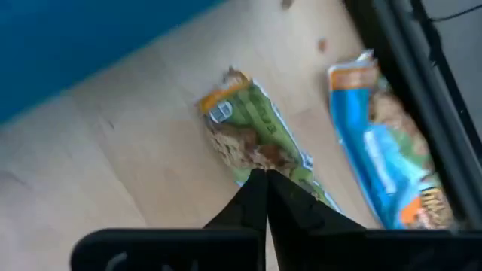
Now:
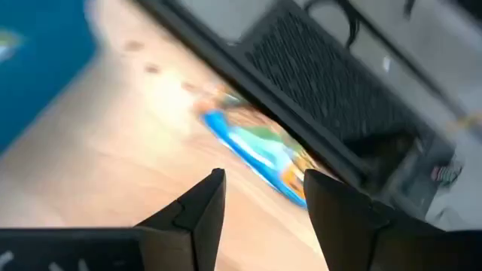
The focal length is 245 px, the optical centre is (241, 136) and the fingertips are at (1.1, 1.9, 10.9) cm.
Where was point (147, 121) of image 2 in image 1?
[260, 79]
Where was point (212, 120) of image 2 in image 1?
[345, 101]
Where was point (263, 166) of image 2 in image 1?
[380, 188]
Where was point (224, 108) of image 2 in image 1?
[374, 92]
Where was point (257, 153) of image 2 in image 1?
[386, 171]
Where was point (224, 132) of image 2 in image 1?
[352, 124]
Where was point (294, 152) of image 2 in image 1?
[428, 187]
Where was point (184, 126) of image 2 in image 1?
[300, 94]
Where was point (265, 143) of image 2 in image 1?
[402, 160]
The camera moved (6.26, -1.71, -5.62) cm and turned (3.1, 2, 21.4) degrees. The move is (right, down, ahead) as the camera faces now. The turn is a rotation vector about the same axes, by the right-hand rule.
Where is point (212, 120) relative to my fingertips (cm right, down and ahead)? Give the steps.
In image 1: (345, 101)
Lens distortion: small
Corrected for the turn = (345, 101) rotated by (-3.1, -2, -21.4) degrees = (317, 81)
Shift in x = 317 - 212 = 105 px
Pixels from centre = 317 - 241 = 76 px
Depth = (focal length * move right - pixels from centre * move ahead) / shift = (245 * 6.26 - 76 * (-5.62)) / 105 = (1533.7 - (-427.12)) / 105 = 1960.82 / 105 = 18.7 cm
Right of the camera = (x - centre x) * depth / focal length = (212 - 241) * 18.7 / 245 = -2.2 cm
Down from the camera = (y - centre y) * depth / focal length = (120 - 136) * 18.7 / 245 = -1.2 cm
From the fingertips = (right, down, depth) - fingertips = (-2.2, -1.2, 18.7) - (1.1, 1.9, 10.9) = (-3.3, -3.1, 7.8) cm
Is that point where the fingertips would close? no
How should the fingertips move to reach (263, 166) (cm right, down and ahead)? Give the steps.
In image 1: (380, 188)
Lens distortion: small
Corrected for the turn = (380, 188) rotated by (-3.1, -2, -21.4) degrees = (382, 148)
Shift in x = 382 - 263 = 119 px
Pixels from centre = 382 - 241 = 141 px
Depth = (focal length * move right - pixels from centre * move ahead) / shift = (245 * 6.26 - 141 * (-5.62)) / 119 = (1533.7 - (-792.42)) / 119 = 2326.12 / 119 = 19.5 cm
Right of the camera = (x - centre x) * depth / focal length = (263 - 241) * 19.5 / 245 = 1.8 cm
Down from the camera = (y - centre y) * depth / focal length = (166 - 136) * 19.5 / 245 = 2.4 cm
From the fingertips = (right, down, depth) - fingertips = (1.8, 2.4, 19.5) - (1.1, 1.9, 10.9) = (0.7, 0.5, 8.6) cm
Is that point where the fingertips would close? no
